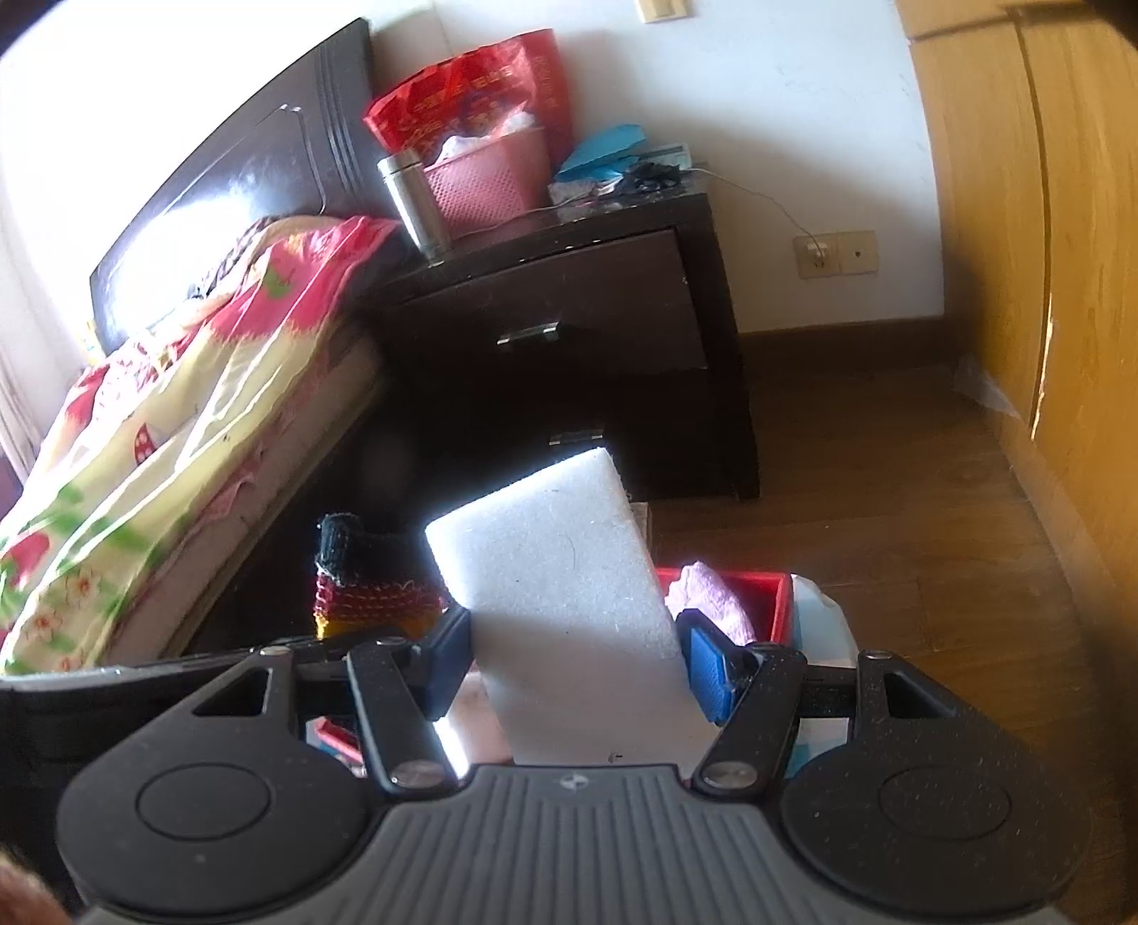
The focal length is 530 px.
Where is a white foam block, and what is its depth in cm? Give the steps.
Location: (562, 591)
Endpoints: (481, 674), (664, 602)
Apparent size = √((664 − 481)² + (674 − 602)²) = 197 px
Real size ≈ 5.0 cm
Depth = focal length × real size ÷ apparent size = 530 × 5.0 ÷ 197 = 13.5 cm
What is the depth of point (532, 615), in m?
0.130
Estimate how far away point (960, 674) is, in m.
0.477
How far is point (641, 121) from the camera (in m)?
0.798
